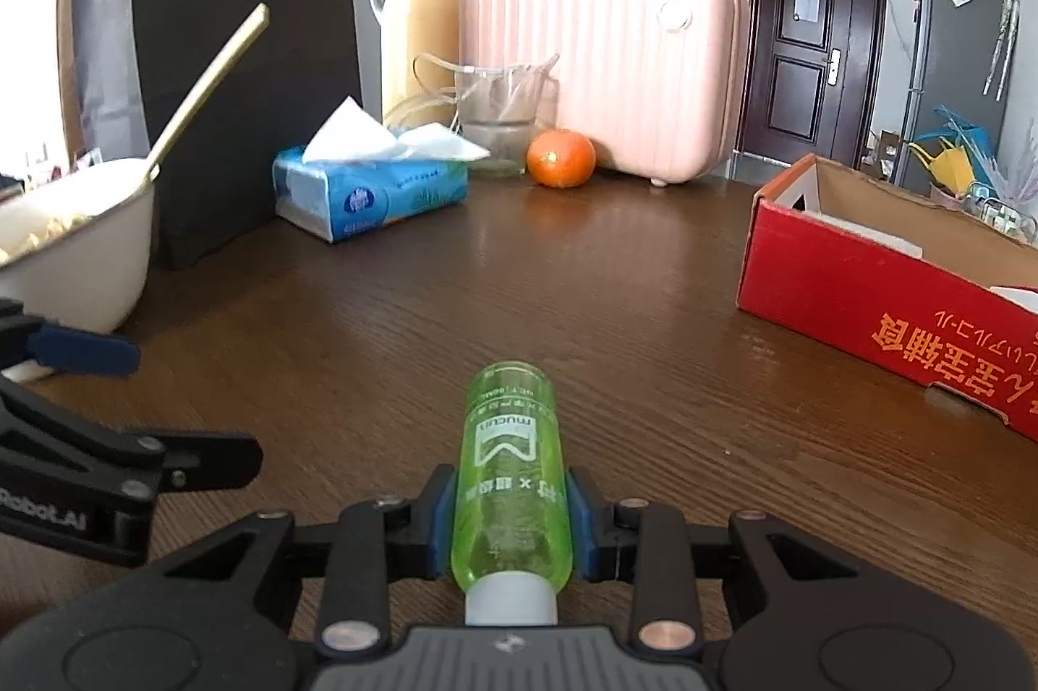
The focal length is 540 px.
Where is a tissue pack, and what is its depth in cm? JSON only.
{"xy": [330, 199], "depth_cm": 35.1}
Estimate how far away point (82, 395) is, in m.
0.220
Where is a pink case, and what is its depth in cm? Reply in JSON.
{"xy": [648, 36], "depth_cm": 42.8}
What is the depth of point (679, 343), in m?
0.273
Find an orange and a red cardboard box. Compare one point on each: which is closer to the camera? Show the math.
Orange: pixel (560, 160), depth ≈ 46.6 cm
Red cardboard box: pixel (926, 320), depth ≈ 22.6 cm
Compare the depths: 22.6 < 46.6
Closer to the camera: red cardboard box
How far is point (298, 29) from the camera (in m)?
0.382
